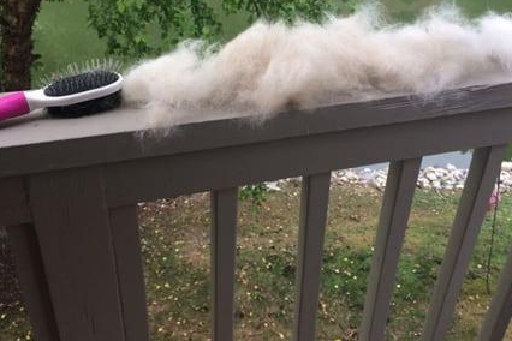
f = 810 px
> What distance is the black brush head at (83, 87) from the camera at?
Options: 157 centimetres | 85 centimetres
85 centimetres
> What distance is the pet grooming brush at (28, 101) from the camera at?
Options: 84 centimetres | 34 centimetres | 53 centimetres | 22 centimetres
84 centimetres
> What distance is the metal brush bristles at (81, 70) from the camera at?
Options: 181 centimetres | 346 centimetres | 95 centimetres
95 centimetres
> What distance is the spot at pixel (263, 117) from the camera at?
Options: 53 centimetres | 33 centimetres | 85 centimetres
85 centimetres
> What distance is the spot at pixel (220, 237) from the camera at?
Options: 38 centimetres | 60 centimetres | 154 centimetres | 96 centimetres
96 centimetres
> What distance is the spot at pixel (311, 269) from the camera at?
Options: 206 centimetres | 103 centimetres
103 centimetres
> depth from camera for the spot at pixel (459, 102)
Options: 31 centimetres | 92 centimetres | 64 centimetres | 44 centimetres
92 centimetres
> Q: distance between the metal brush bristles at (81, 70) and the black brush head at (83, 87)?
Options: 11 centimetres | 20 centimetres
11 centimetres
